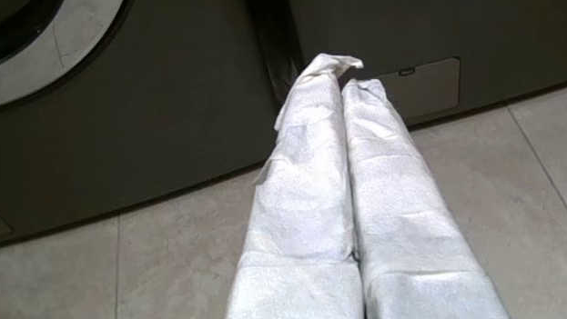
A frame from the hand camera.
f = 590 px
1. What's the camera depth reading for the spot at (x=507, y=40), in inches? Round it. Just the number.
35
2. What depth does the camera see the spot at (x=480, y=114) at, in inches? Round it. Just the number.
40
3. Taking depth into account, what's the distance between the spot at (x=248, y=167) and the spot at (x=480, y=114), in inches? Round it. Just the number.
16
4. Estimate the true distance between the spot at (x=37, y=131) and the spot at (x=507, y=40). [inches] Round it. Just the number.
28
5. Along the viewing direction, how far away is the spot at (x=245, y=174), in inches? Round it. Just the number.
41
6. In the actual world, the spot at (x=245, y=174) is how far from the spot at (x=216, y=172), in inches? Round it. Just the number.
2
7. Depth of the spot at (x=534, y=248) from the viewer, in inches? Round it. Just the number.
33
